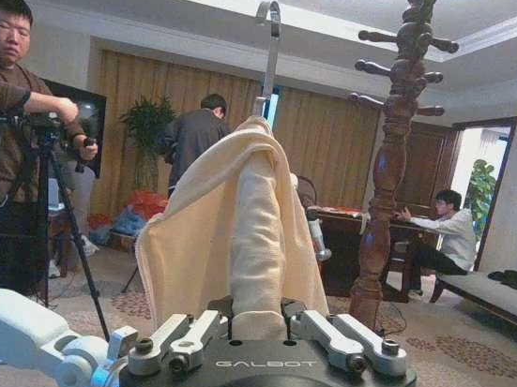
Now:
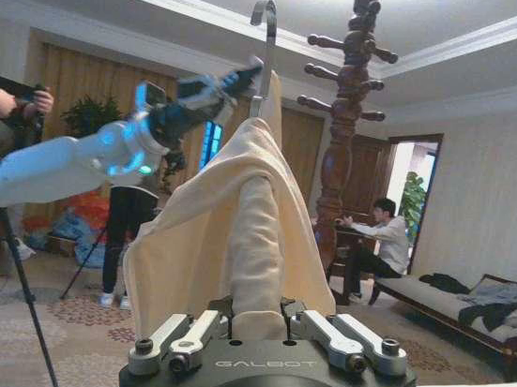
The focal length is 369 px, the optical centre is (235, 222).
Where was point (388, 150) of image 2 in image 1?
[453, 137]
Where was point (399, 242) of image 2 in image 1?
[464, 236]
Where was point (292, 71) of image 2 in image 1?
[345, 60]
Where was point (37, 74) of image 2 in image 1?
[97, 80]
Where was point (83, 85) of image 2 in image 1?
[138, 88]
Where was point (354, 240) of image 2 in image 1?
[413, 234]
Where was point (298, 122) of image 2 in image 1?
[353, 112]
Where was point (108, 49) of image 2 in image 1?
[161, 51]
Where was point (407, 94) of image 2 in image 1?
[474, 75]
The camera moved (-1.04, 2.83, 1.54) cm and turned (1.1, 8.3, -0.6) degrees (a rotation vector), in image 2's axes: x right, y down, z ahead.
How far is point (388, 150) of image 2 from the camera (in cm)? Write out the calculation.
Match in image 1: (453, 137)
Lens distortion: small
Corrected for the turn = (453, 137) rotated by (-1.1, -8.3, 0.6) degrees = (386, 152)
Shift in x = 386 - 388 = -2 px, too small to triangulate
Depth by eye ≈ 524.4 cm
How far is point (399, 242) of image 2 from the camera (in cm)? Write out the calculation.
Match in image 1: (464, 236)
Lens distortion: small
Corrected for the turn = (464, 236) rotated by (-1.1, -8.3, 0.6) degrees = (396, 244)
Shift in x = 396 - 399 = -3 px, too small to triangulate
Depth by eye ≈ 386.4 cm
